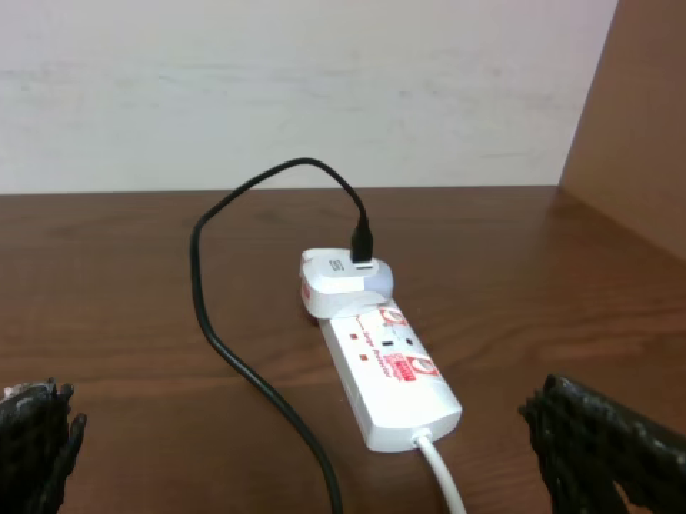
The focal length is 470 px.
### How far is the socket at (392,376) in front of your fingers, counting only the gripper's forward direction? Give it in cm. Number only.
17.4

### hmm, the socket at (392,376)... left of my hand or right?
right

